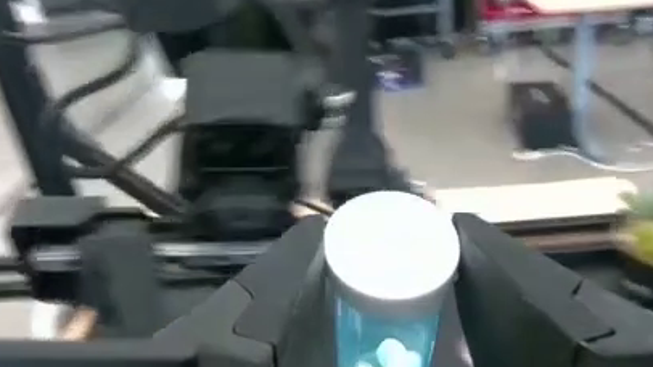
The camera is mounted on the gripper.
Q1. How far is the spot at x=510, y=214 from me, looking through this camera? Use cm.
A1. Roughly 70.1 centimeters.

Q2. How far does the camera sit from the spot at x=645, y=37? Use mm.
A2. The depth is 4148 millimeters.

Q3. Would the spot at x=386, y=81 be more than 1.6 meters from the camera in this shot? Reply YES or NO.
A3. YES

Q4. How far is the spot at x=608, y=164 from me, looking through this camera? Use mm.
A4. 2494 millimeters, roughly.

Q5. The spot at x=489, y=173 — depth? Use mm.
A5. I'd say 2557 millimeters.

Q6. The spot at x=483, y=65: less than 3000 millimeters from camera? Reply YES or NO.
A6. NO

